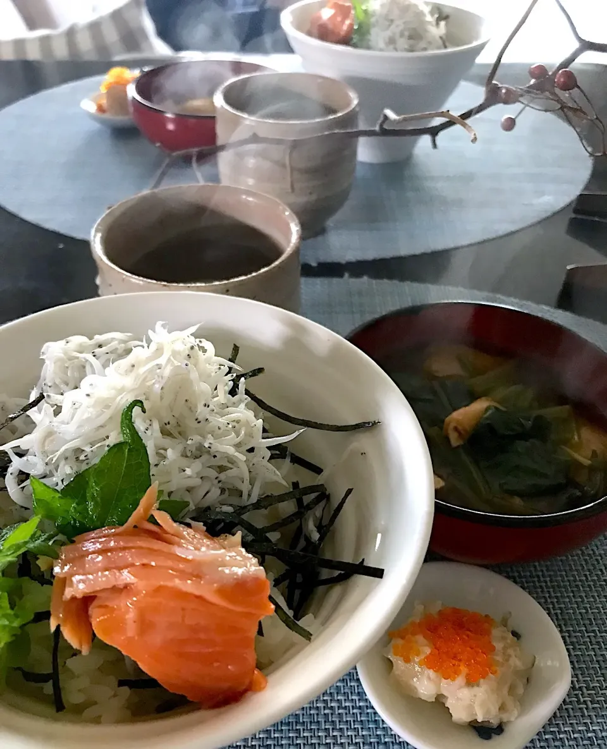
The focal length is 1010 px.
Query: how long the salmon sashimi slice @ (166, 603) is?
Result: Roughly 83 mm
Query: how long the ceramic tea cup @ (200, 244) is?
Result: Roughly 99 mm
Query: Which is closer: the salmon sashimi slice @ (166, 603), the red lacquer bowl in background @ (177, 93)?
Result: The salmon sashimi slice
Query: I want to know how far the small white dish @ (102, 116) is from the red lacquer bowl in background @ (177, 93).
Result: Roughly 54 mm
